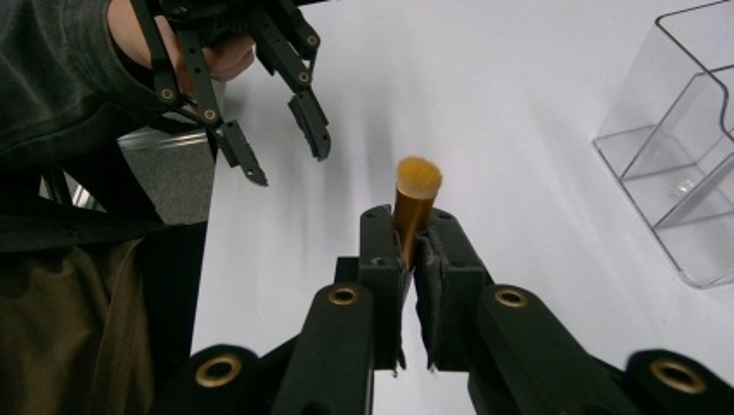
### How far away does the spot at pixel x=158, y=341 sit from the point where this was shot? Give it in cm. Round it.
Around 36 cm.

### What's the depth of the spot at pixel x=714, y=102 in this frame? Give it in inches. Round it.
Around 7 in.

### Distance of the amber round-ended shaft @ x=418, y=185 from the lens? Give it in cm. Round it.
Around 8 cm.

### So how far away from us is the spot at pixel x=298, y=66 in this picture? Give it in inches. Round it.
Around 9 in.

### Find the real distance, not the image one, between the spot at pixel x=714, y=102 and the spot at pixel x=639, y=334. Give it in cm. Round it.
Around 13 cm.

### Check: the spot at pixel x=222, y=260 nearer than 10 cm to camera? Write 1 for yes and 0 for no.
0

